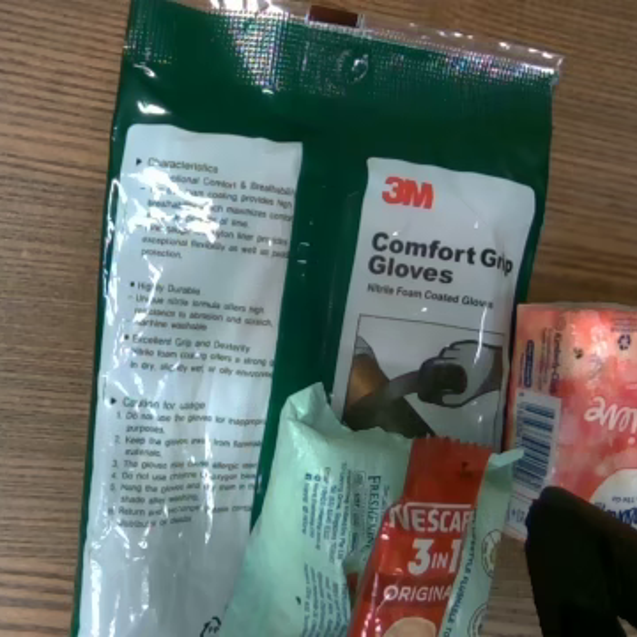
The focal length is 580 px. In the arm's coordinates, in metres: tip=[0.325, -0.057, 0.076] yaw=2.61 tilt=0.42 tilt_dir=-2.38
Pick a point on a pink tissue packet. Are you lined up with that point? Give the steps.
Pink tissue packet: pixel (606, 356)
Where the gripper would land: (200, 423)
Offset right in the picture: about 0.116 m
Offset up in the picture: about 0.022 m
Picture right, in the arm's axes = (cos(yaw), sin(yaw)) = (cos(2.61), sin(2.61)) = (-0.862, 0.507)
Picture up, in the arm's axes = (-sin(yaw), cos(yaw)) = (-0.507, -0.862)
Move = offset right * picture right + offset up * picture up = 0.116 * (-0.862, 0.507) + 0.022 * (-0.507, -0.862) = (-0.111, 0.040) m
New position = tip + move = (0.325, -0.057) + (-0.111, 0.040) = (0.214, -0.017) m
Distance to move = sqrt((-0.111)^2 + 0.040^2) = 0.118 m
Lined up (within 0.02 m)? 0.118 >= 0.02, so no
